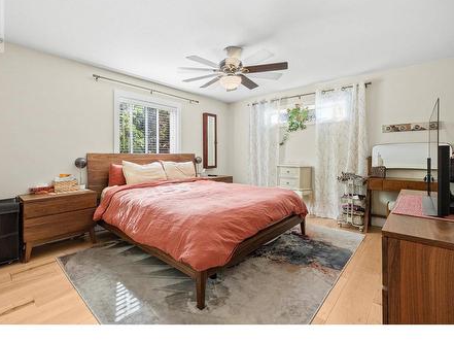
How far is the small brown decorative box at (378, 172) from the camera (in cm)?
333.0
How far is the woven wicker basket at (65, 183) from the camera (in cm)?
281.8
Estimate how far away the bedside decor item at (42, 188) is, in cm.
269.3
